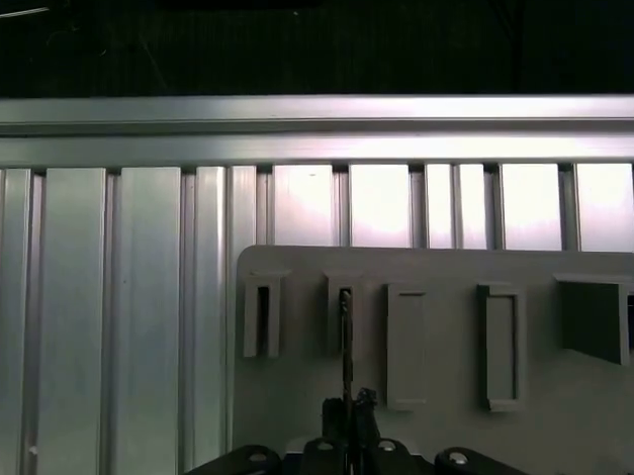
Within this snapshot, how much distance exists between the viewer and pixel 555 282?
0.653ft

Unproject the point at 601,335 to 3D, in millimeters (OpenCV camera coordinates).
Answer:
(121, 42, 169)

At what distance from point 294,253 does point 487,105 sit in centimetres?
12.8

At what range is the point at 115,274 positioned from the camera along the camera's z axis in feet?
0.66

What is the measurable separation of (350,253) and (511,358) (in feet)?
0.30

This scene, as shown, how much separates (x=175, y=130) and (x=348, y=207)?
9.8 cm

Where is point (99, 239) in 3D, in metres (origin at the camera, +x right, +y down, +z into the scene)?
(-0.111, 0.001, 0.203)

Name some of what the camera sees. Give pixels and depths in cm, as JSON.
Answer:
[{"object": "grey plate", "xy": [448, 438], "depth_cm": 19.5}]

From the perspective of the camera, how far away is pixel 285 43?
1.00 meters

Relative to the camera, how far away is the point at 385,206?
8.16 inches

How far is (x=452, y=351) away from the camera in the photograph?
7.71 inches

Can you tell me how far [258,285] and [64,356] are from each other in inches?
4.37

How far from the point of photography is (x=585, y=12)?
3.354 feet

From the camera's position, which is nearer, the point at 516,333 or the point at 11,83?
the point at 516,333

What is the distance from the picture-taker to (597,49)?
101.2cm

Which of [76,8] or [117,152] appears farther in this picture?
[76,8]

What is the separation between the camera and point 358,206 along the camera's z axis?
0.679 ft

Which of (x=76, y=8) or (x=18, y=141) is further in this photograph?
(x=76, y=8)
